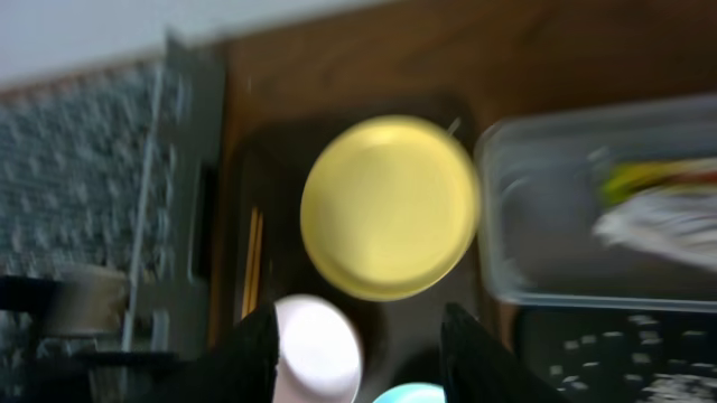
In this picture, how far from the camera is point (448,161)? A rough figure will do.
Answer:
About 37cm
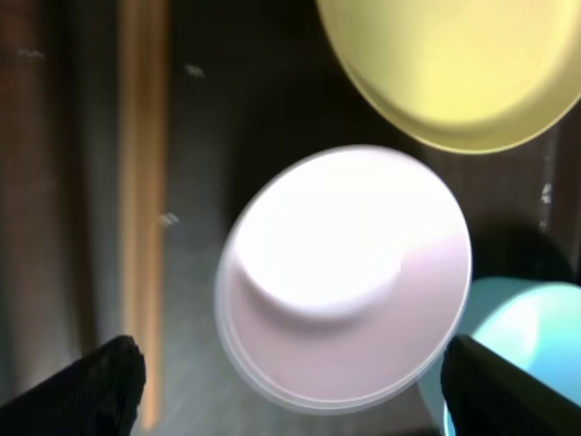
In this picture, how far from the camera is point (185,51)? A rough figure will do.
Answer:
About 18cm
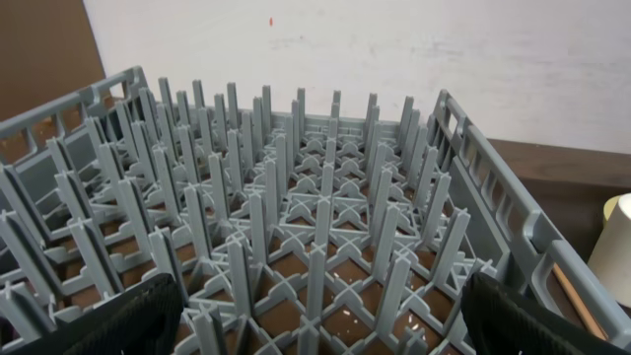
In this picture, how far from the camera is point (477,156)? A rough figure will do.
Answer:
About 34cm
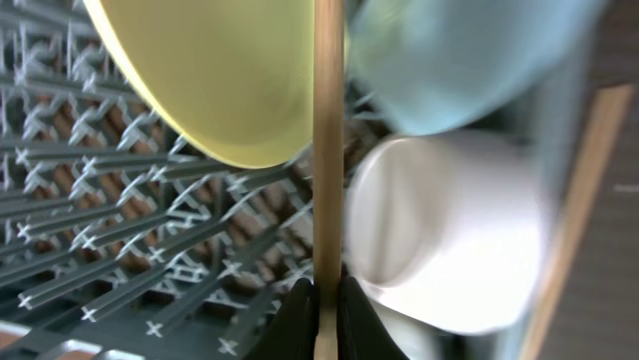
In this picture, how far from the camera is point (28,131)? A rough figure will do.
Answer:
About 31cm
